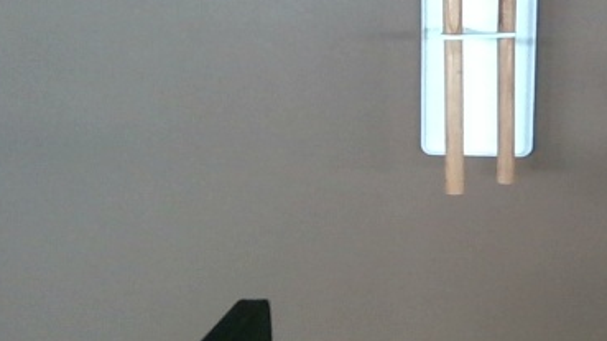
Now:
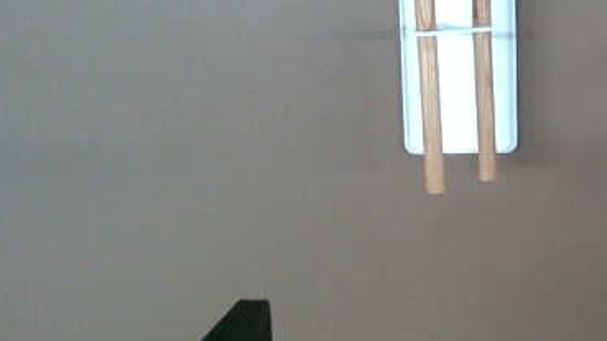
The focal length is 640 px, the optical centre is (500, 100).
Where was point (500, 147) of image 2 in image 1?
[518, 151]
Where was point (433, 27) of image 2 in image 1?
[460, 30]
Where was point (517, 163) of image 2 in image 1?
[533, 167]
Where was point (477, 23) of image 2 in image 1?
[502, 29]
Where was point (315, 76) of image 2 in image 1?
[335, 74]
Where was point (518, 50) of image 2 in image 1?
[537, 56]
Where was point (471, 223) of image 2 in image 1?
[483, 224]
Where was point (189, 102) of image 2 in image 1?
[211, 95]
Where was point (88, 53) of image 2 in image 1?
[112, 42]
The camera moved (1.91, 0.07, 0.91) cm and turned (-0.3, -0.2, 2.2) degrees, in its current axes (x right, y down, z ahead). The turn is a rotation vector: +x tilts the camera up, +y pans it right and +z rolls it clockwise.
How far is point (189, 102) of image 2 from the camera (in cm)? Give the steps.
Match in image 1: (211, 95)
Lens distortion: small
With the camera's turn undone = (211, 95) rotated by (0.3, 0.2, -2.2) degrees = (214, 103)
Shift in x = 214 − 189 = 25 px
Pixels from centre = 214 − 500 = -286 px
Depth = (focal length × move right − pixels from centre × move ahead) / shift = (640 × 1.91 − (-286) × 0.91) / 25 = (1222.4 − (-260.26)) / 25 = 1482.66 / 25 = 59.3 cm
